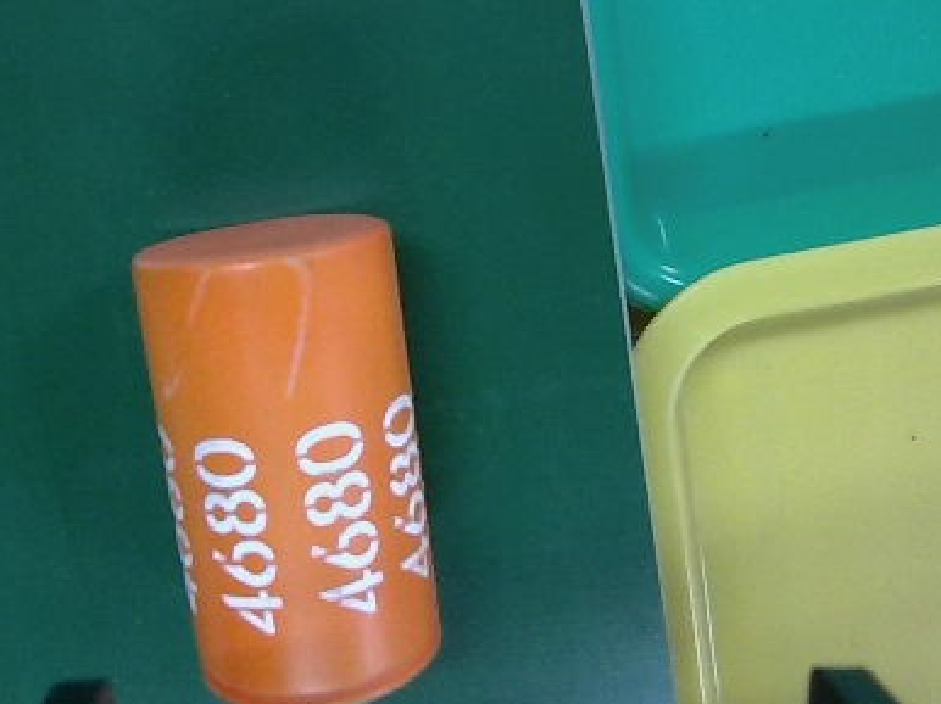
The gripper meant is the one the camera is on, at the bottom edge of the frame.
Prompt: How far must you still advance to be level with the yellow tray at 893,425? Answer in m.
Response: 0.150 meters

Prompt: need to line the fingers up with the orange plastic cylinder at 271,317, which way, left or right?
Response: Left

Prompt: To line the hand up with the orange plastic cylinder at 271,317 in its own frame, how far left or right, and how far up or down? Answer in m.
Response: Left: 0.027 meters, up: 0.051 meters

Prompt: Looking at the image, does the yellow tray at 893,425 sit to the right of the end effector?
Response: Yes

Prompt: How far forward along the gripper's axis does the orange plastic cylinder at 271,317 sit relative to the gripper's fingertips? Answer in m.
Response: 0.024 meters

